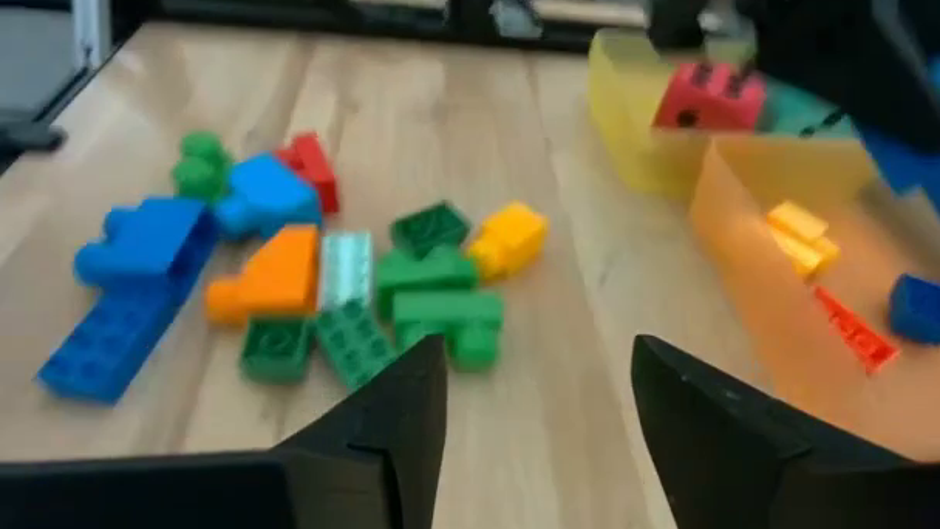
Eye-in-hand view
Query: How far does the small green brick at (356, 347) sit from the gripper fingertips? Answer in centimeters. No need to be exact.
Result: It's 19 cm.
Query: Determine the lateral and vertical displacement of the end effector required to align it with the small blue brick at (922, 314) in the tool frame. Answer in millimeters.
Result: Move the gripper 287 mm right and 96 mm down.
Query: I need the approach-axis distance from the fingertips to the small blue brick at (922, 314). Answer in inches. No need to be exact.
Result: About 9 in.
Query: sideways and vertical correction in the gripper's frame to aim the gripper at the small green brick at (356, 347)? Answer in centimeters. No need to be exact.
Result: Move 9 cm left and 8 cm down.
